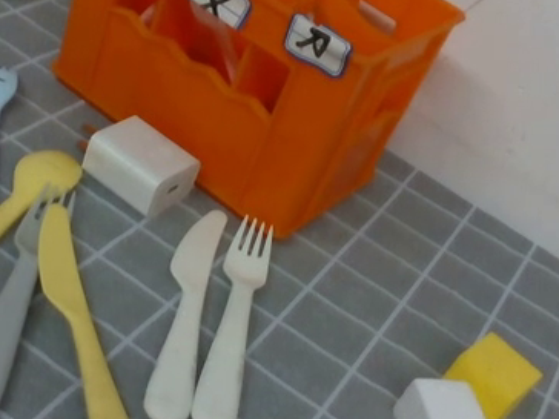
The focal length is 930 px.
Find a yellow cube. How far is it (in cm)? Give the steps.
Pixel: (499, 375)
Edge pixels: (467, 351), (518, 402)
Apparent size = sqrt((518 - 467)^2 + (402 - 351)^2) = 72 px
Actual size ≈ 3.4 cm
Distance from the camera = focal length * actual size / apparent size = 930 * 3.4 / 72 = 43.9 cm
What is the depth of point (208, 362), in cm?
44.9
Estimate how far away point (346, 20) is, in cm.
52.1
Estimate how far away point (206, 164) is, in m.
0.555
